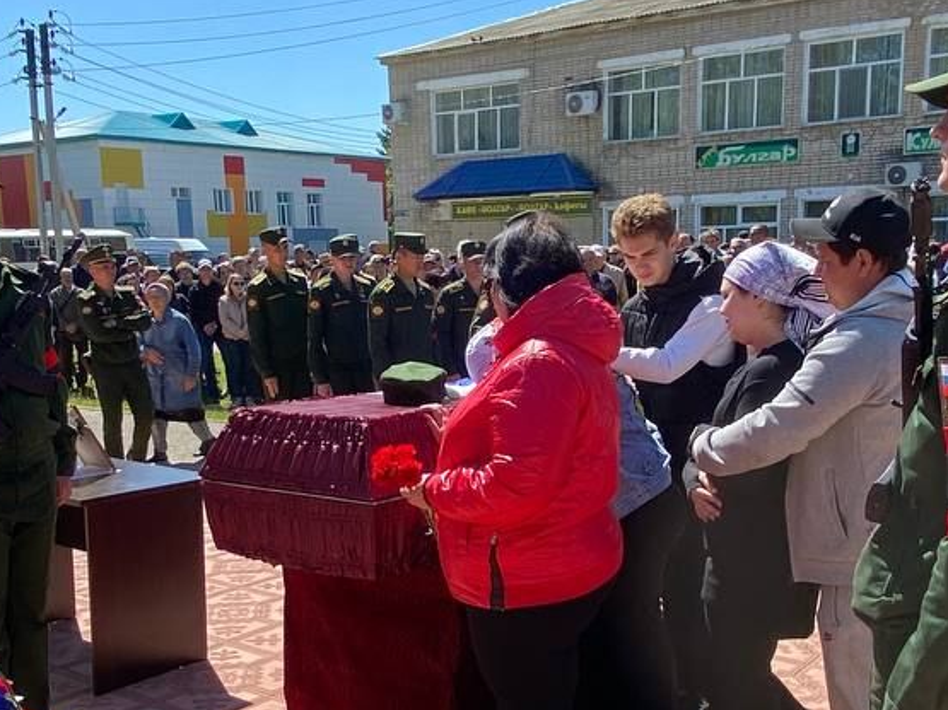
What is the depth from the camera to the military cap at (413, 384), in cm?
346.9
